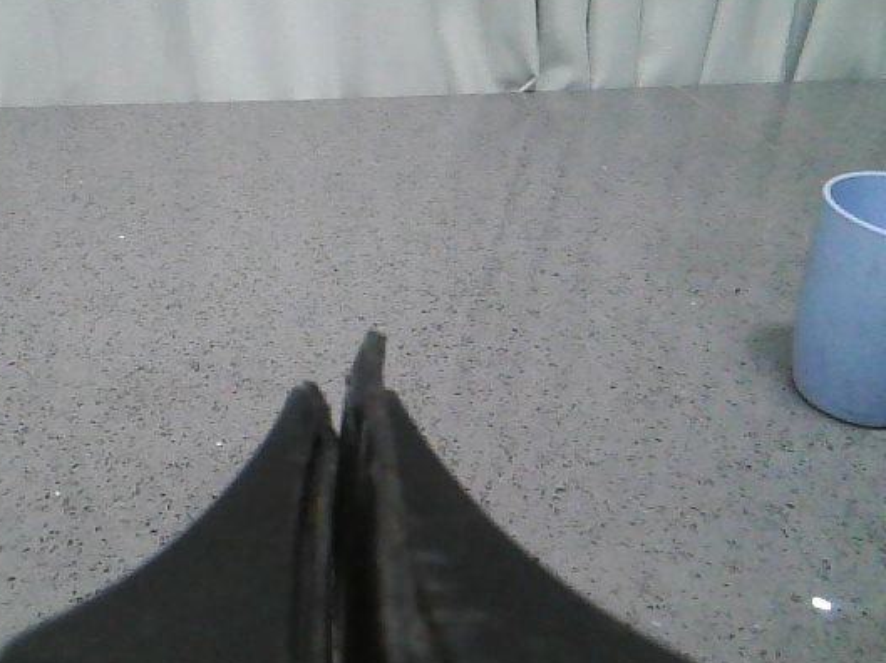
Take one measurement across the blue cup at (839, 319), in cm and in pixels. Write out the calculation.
Actual span ≈ 11.6 cm
Opposite edges: (839, 176), (839, 419)
Span in the image = 419 - 176 = 243 px
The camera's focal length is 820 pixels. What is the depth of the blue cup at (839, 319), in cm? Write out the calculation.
Distance = focal length · actual span / span in the image = 820 · 11.6 / 243 = 39.1 cm
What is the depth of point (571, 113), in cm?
78.7
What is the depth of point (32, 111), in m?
0.778
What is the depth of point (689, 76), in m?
0.862
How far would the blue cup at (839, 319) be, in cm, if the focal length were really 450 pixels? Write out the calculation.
Distance = focal length · actual span / span in the image = 450 · 11.6 / 243 = 21.5 cm
